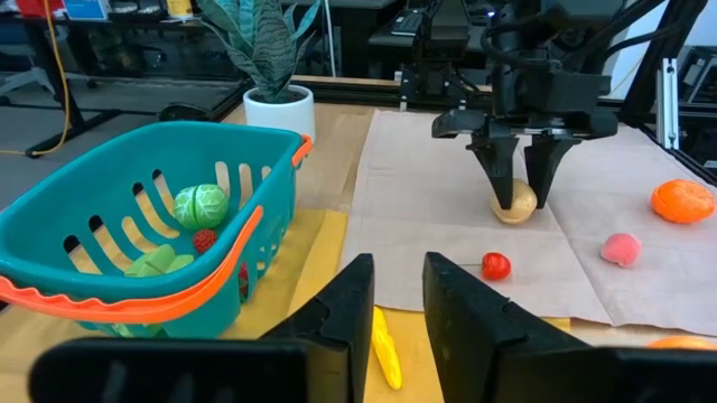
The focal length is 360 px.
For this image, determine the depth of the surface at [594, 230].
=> About 38.6cm from the camera.
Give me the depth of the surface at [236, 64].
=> Approximately 47.1cm.
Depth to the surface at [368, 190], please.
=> Looks like 43.9cm.
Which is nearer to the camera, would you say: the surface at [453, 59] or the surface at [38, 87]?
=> The nearer one is the surface at [453, 59].
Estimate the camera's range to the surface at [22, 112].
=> Somewhere near 267.9cm.
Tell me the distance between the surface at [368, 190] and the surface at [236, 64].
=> approx 24.1cm
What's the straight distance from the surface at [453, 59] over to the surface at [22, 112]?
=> I get 341.5cm.
